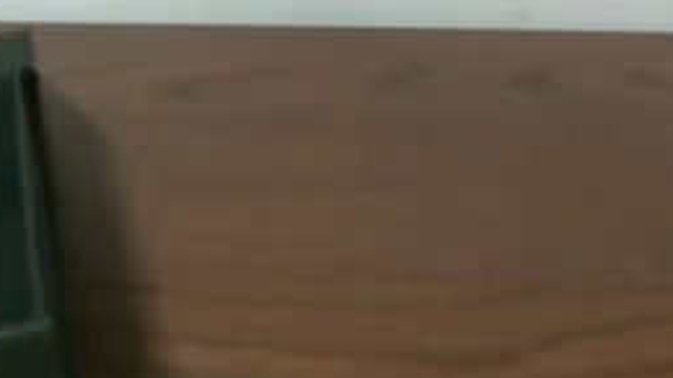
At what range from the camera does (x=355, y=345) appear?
0.344 metres

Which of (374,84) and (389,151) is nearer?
(389,151)

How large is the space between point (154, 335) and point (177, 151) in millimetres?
145

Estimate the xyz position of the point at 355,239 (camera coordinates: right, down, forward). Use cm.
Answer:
(0.9, 2.3, 40.3)

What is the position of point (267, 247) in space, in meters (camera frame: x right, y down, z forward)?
(-0.032, 0.027, 0.398)

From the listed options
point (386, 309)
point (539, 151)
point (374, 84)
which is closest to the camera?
point (386, 309)

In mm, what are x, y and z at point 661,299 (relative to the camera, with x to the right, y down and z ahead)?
(139, 47, 366)

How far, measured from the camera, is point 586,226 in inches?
16.09

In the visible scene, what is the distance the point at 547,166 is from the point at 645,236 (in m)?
0.071

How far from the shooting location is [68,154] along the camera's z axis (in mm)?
468

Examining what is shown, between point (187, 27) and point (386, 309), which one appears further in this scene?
point (187, 27)

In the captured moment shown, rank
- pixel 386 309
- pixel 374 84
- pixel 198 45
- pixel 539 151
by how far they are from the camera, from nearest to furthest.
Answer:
1. pixel 386 309
2. pixel 539 151
3. pixel 374 84
4. pixel 198 45

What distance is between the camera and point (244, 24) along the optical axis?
61.8 centimetres

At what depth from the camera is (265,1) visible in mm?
609

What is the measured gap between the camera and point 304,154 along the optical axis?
0.466 m

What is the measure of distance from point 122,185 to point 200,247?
0.237 feet

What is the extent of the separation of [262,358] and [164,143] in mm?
178

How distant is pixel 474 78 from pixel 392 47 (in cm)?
6.9

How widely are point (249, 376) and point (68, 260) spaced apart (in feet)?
0.381

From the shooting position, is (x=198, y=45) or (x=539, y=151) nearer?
(x=539, y=151)

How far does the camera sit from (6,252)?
0.392 metres

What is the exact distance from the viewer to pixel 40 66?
1.839 ft

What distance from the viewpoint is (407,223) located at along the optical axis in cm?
41.2
